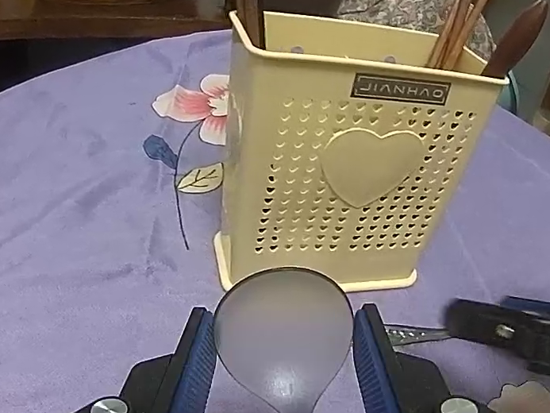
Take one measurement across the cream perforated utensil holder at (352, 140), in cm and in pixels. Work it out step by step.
Physical size ≈ 16.7 cm
Edge pixels: (351, 290), (370, 24)
Size in the image = √((370 - 351)² + (290 - 24)²) = 267 px
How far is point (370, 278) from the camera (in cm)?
31.3
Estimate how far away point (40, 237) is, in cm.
29.8
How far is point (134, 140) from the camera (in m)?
0.412
